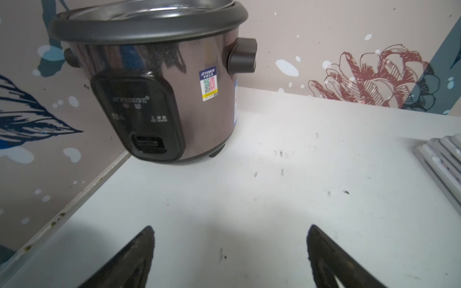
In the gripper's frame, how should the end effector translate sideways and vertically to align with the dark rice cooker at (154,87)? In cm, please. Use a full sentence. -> To line the gripper up with the dark rice cooker at (154,87) in its own frame, it should move 6.2 cm left and 6.5 cm up.
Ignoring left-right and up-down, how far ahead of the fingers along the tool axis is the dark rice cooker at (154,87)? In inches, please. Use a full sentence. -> Moving straight along its axis, the tool tip reaches the level of the dark rice cooker at (154,87) after 3.0 in.
